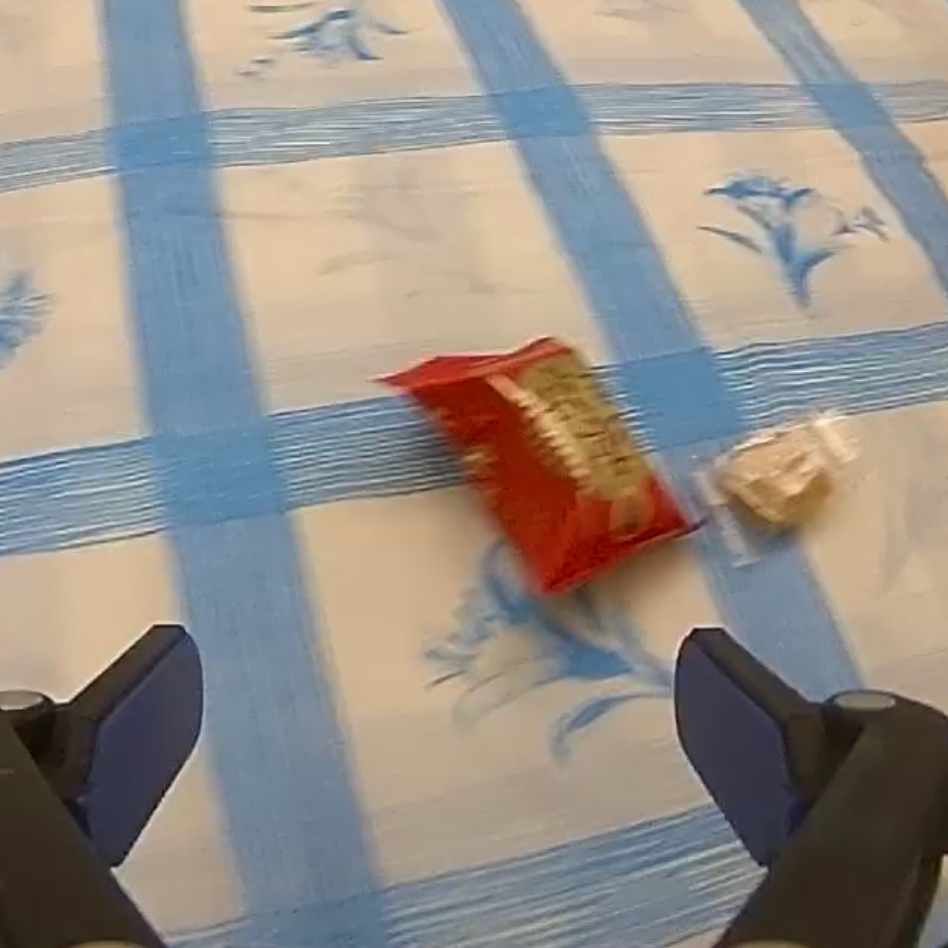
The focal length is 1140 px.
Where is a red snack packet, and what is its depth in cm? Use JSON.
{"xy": [575, 489], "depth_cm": 22.9}
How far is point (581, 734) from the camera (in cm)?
22.5
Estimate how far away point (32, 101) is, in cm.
32.2
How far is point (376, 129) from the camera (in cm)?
33.1
